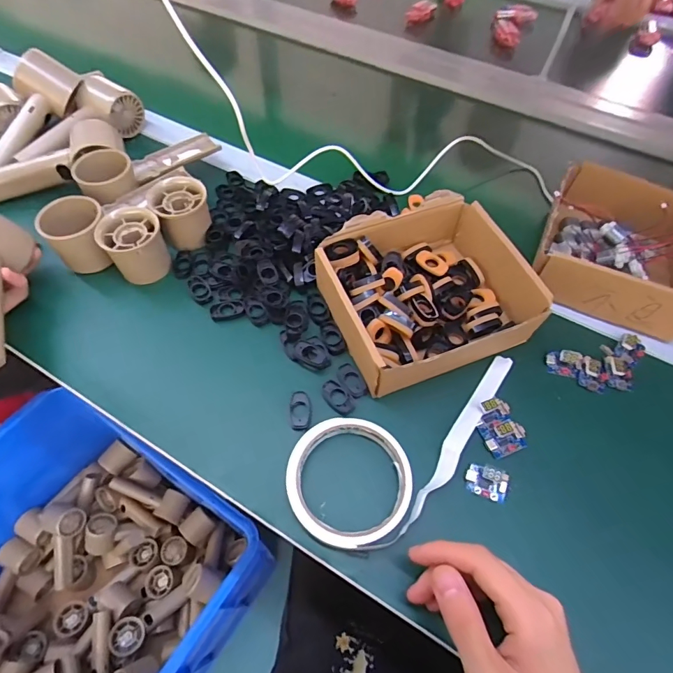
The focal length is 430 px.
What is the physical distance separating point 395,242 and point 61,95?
0.434 m

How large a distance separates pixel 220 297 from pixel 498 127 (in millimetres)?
1076

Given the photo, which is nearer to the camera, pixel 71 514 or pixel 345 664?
pixel 345 664

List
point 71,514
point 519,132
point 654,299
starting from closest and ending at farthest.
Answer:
point 654,299, point 71,514, point 519,132

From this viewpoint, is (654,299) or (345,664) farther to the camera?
(345,664)

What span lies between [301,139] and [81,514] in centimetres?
118.2

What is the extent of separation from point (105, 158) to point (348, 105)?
1.027 m

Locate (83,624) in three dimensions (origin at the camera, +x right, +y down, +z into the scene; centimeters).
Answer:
(-48.3, 55.0, 81.2)

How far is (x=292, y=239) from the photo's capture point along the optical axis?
43.6 centimetres

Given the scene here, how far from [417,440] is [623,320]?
225 mm

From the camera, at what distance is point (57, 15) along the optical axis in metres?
1.966

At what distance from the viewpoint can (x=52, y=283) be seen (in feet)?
1.399

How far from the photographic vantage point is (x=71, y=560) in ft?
2.693

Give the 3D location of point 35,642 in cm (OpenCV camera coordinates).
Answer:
(-54.8, 55.7, 77.5)

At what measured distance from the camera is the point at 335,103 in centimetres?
129.2

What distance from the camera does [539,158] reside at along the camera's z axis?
106.2 cm

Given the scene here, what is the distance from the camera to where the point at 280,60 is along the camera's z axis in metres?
1.221

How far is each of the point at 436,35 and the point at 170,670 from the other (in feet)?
4.355

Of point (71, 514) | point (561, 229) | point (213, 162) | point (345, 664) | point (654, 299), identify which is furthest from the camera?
point (71, 514)

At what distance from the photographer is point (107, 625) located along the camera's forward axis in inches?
29.70

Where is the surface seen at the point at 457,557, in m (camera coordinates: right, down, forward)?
(0.073, 0.133, 0.256)

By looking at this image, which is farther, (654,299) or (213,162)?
(213,162)

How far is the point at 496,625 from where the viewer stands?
0.243 meters
